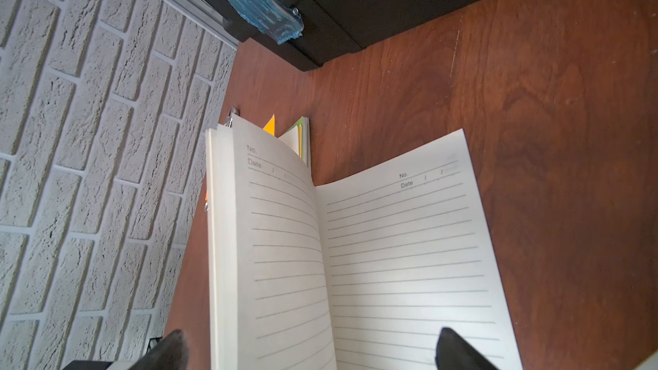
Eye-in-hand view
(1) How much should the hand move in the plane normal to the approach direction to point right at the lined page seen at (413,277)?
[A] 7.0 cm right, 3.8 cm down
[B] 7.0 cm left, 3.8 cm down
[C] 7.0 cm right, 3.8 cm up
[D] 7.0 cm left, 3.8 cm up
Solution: A
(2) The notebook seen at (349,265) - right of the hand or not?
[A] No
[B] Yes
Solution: B
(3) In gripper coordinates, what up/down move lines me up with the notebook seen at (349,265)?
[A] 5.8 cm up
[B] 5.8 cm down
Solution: B
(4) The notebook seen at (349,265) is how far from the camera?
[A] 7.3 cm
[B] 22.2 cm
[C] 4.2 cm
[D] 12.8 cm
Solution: B
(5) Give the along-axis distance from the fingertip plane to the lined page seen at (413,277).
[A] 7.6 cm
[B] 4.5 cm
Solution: A
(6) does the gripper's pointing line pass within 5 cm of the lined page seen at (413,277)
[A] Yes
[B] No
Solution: B
